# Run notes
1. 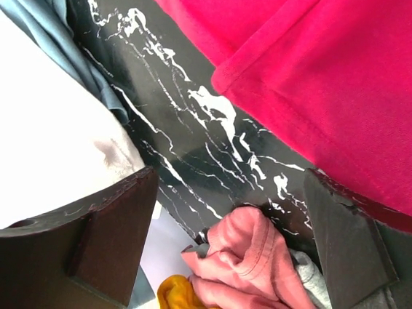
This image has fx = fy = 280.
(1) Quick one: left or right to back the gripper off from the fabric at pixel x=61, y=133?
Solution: Right
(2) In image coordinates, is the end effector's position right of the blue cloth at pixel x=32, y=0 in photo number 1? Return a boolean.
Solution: True
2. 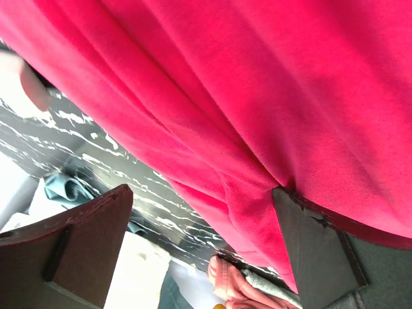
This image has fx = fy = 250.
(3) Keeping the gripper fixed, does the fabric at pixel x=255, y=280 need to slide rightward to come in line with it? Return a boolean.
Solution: False
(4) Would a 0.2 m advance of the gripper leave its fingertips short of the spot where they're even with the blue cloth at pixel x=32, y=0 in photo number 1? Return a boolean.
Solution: False
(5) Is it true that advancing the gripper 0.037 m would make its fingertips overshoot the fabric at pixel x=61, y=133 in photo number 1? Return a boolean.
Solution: False
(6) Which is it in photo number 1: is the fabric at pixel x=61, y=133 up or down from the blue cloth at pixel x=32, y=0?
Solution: Down
